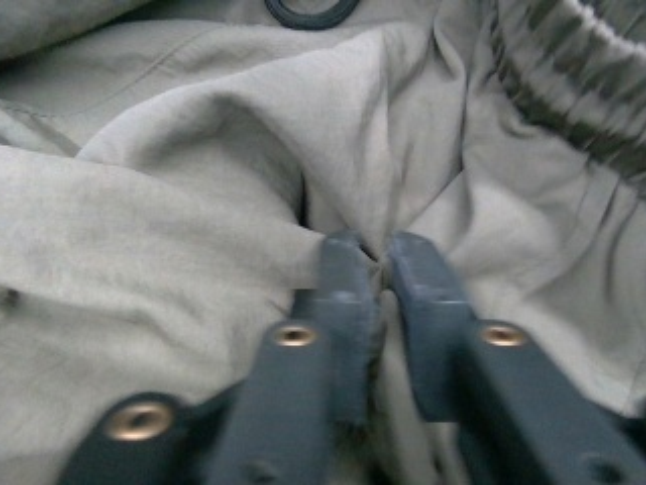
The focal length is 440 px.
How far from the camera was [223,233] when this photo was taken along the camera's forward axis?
0.312 feet

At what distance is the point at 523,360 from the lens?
0.197 feet

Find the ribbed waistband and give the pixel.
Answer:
(638, 112)

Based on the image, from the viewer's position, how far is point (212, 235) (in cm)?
9.5

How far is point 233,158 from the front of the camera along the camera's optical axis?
0.341 ft

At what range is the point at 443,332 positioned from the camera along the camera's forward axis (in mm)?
72

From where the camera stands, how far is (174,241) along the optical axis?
9.4 cm

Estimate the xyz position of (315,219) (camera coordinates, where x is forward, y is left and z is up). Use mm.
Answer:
(108, 2, 6)

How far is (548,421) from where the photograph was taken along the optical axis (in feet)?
0.164

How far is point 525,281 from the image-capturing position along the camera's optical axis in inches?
4.20

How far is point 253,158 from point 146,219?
28 millimetres

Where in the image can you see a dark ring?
[309, 11]

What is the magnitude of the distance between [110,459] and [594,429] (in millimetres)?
55

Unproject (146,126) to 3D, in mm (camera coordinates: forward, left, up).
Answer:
(98, 39, 26)
